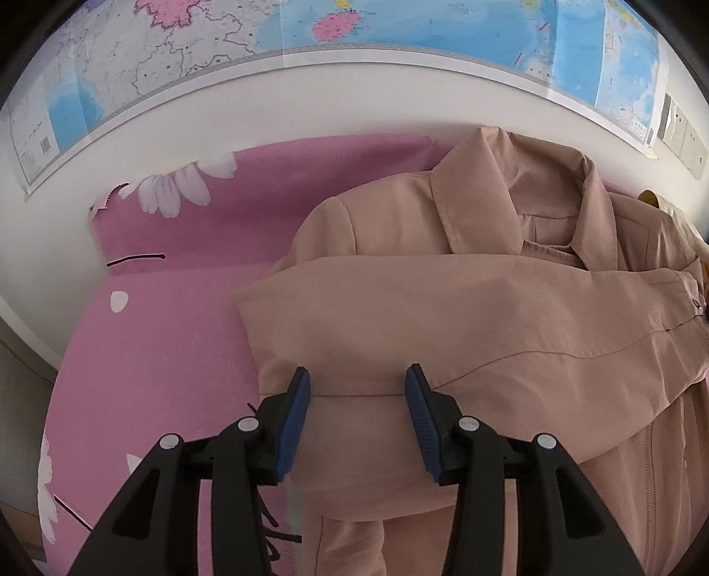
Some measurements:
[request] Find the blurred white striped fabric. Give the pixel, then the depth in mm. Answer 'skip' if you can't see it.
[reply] skip
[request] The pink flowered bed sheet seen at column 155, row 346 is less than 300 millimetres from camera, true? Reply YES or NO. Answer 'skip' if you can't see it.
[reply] YES.
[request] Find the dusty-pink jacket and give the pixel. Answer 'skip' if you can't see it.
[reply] column 487, row 310
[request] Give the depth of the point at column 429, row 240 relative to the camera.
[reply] Around 176 millimetres.
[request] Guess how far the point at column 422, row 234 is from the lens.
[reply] Around 174 millimetres.
